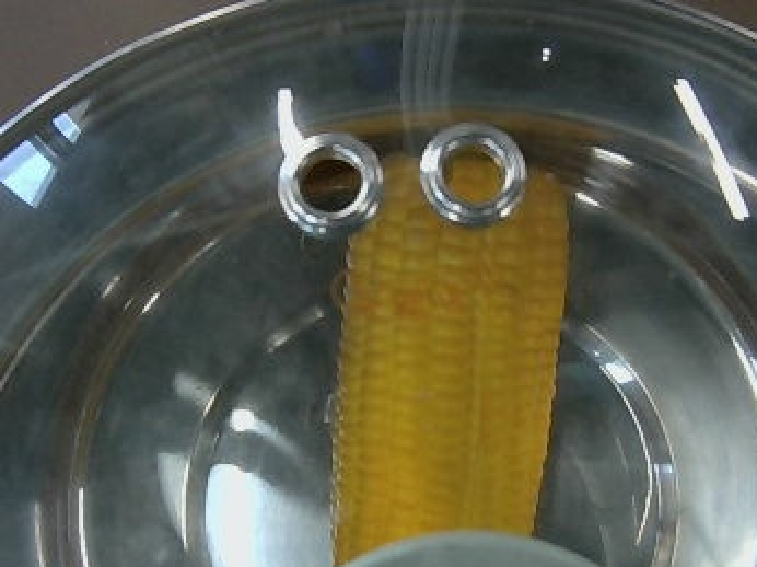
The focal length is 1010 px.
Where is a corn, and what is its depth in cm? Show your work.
Pixel: (449, 392)
Opposite edges: (340, 357), (554, 374)
Size in the image = √((554 - 340)² + (374 - 357)²) = 215 px
Actual size ≈ 4.9 cm
Depth = focal length · actual size / size in the image = 1010 · 4.9 / 215 = 23.0 cm
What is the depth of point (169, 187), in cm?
19.8
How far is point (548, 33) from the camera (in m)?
0.18
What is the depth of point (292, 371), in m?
0.27
